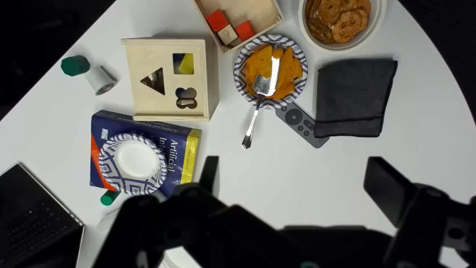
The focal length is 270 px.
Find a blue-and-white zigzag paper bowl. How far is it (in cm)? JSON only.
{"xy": [131, 185], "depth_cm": 65.1}
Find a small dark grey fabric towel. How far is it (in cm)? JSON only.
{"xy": [354, 80], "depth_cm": 56.5}
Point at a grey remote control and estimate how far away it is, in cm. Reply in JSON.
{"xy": [291, 114], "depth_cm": 61.0}
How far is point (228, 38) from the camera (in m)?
0.538
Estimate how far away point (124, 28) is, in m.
0.566
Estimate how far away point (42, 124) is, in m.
0.662
